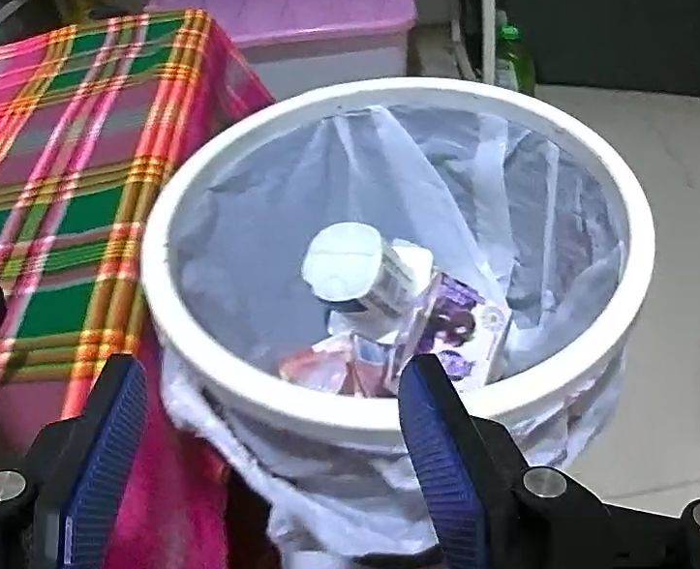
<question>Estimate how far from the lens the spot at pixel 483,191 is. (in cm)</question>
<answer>36.5</answer>
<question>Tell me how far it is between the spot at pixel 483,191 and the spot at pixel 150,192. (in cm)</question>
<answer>20.1</answer>
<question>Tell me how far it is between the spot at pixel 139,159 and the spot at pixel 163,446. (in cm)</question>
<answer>17.6</answer>
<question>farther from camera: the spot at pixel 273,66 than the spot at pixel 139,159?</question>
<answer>Yes</answer>
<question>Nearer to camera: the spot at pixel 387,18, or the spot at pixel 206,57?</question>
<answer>spot at pixel 206,57</answer>
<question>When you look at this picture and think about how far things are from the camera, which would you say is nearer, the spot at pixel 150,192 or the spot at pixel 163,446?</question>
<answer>spot at pixel 163,446</answer>
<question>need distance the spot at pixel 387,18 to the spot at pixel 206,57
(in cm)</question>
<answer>53.6</answer>
